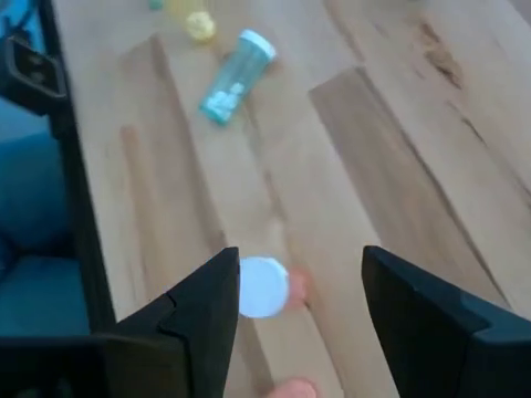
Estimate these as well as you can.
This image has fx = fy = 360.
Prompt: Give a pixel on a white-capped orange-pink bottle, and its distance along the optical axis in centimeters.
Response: column 271, row 287, 15.2 cm

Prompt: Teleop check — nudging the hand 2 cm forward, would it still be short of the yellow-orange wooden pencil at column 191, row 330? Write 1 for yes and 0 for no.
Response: No yellow-orange wooden pencil in view.

